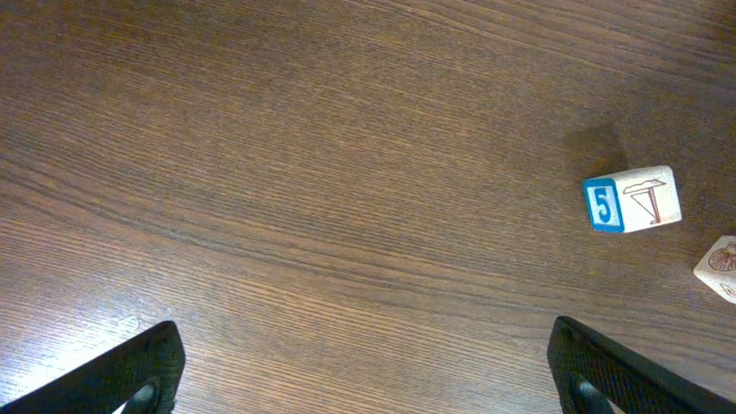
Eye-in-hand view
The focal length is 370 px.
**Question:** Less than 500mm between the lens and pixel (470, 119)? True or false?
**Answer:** true

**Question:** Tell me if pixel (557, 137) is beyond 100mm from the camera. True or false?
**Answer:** true

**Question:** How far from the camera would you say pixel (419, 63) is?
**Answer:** Somewhere near 223mm.

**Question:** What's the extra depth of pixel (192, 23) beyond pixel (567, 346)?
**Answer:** 137mm more distance.

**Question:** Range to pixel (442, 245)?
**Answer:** About 224mm from the camera.

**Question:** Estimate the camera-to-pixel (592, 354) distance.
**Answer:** Depth: 78mm.

